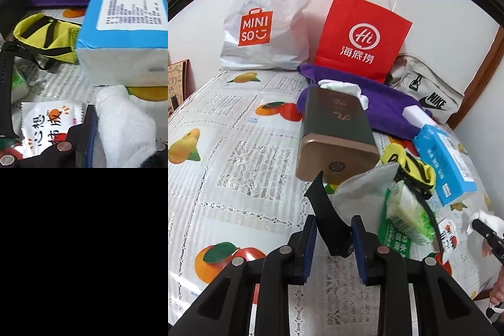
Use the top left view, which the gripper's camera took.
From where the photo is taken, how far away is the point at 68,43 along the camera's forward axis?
20.7 cm

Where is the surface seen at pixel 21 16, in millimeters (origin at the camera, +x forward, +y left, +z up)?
(314, 118, 121)

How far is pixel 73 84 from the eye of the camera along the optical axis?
0.654 feet

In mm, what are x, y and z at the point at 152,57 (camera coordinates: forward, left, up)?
(142, -55, 21)

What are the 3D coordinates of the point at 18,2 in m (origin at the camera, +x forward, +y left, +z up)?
(0.291, 0.121, 0.140)

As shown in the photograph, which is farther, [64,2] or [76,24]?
[64,2]

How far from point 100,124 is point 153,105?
0.082 meters

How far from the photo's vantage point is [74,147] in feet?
0.262

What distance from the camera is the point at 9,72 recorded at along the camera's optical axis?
0.191 metres

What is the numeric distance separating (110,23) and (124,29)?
0.050ft

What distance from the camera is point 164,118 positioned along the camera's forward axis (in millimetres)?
152

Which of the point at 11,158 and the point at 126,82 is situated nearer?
the point at 11,158

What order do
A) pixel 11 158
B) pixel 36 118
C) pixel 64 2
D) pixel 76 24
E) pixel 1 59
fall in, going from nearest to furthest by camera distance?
pixel 11 158 < pixel 36 118 < pixel 1 59 < pixel 76 24 < pixel 64 2

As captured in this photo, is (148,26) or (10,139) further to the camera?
(10,139)

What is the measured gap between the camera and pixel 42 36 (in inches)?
8.94

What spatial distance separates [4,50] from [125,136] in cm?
18.6

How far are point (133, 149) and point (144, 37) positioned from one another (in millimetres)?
95

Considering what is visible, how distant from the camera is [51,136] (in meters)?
0.159

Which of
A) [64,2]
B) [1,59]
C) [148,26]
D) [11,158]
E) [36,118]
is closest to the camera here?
[11,158]

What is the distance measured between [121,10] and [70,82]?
0.092m

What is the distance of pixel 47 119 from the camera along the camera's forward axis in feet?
0.554

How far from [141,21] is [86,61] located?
0.196 ft

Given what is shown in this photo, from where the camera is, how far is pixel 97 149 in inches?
4.17
